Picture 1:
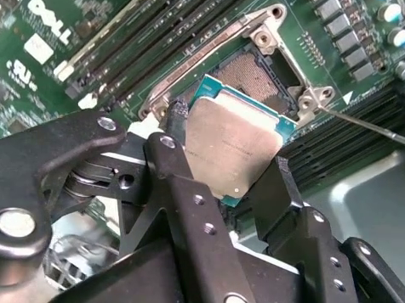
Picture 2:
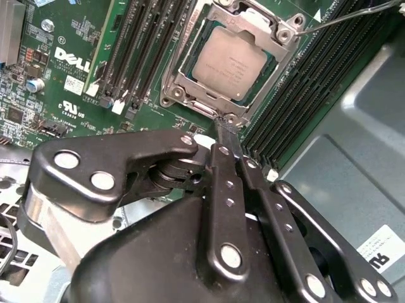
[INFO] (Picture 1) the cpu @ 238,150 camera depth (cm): 15
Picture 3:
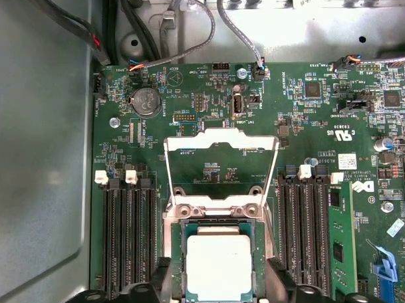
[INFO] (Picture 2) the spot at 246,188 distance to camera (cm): 11
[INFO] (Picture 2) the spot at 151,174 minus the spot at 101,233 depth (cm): 4
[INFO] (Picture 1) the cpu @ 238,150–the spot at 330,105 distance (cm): 9
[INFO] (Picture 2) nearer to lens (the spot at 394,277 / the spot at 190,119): spot at 394,277
